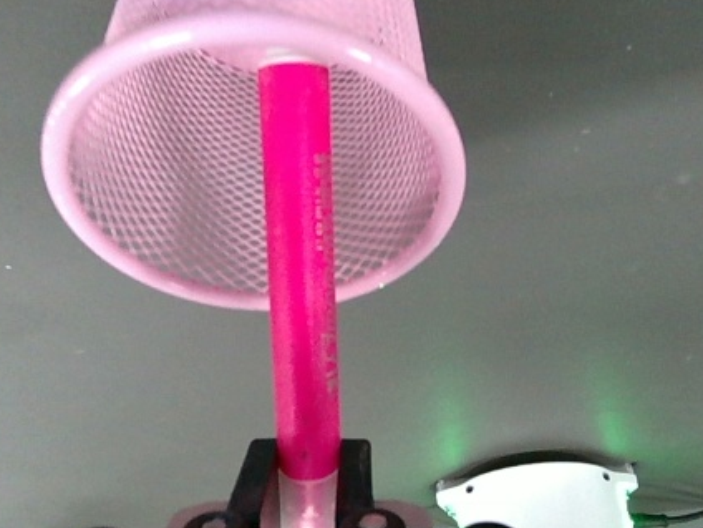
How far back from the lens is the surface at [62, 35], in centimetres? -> About 21.4 centimetres.
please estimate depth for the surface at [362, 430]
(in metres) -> About 0.507 metres.
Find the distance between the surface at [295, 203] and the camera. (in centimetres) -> About 12.8 centimetres.
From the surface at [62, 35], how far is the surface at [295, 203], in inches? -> About 5.4 inches.
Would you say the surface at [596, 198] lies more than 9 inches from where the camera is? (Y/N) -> Y.
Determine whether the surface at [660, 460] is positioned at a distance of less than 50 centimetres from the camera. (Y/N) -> N.
